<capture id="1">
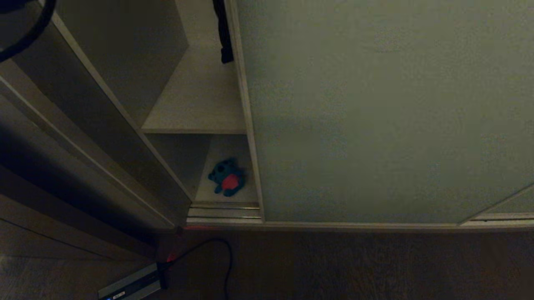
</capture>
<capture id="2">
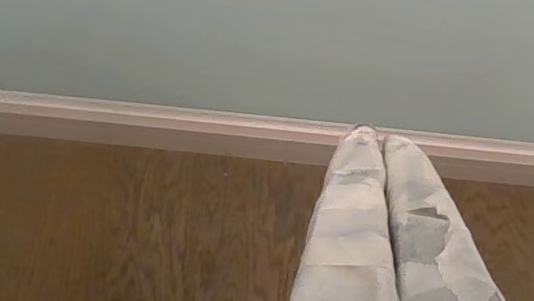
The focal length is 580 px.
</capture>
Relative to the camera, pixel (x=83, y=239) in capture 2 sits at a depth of 758mm.
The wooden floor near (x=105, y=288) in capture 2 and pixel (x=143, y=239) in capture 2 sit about 76mm from each other.
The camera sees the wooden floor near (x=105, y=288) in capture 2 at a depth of 727mm.
